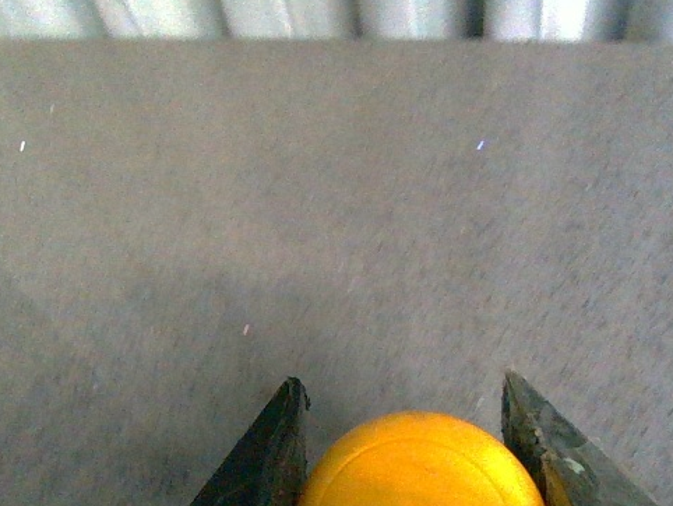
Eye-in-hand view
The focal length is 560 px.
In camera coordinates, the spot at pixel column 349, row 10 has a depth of 529 millimeters.
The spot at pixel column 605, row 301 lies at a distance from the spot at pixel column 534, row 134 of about 166 millimeters.
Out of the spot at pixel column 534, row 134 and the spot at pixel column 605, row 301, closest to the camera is the spot at pixel column 605, row 301.
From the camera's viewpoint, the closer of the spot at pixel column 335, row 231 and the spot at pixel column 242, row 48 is the spot at pixel column 335, row 231.
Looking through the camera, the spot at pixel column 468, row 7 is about 498 millimeters away.
